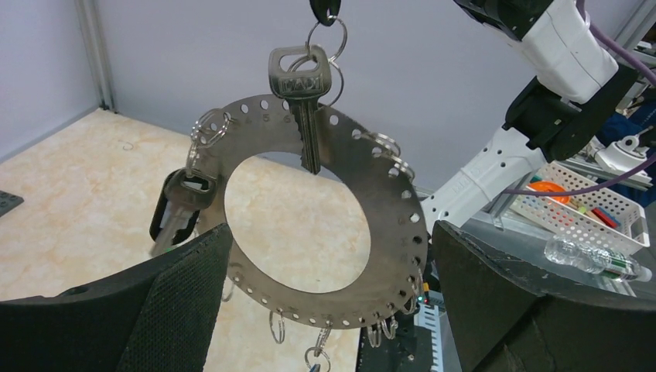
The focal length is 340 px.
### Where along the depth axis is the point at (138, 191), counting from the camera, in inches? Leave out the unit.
24.9

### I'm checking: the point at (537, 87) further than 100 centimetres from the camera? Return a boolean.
false

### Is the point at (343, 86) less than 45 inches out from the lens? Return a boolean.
true

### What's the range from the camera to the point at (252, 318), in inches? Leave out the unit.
19.6

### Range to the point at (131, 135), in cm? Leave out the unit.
75.2

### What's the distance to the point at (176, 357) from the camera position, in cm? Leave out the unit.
9.5

